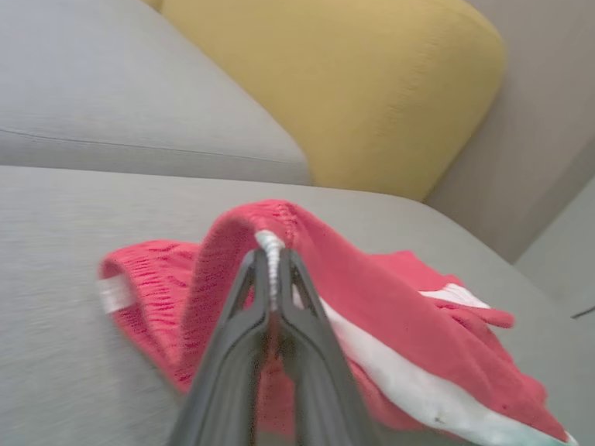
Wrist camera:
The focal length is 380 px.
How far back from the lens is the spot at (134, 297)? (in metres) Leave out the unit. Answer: 0.19
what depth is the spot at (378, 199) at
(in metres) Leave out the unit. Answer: 0.63
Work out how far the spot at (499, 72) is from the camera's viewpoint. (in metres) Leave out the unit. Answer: 0.76
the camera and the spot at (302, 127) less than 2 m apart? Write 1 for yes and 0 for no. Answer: 1
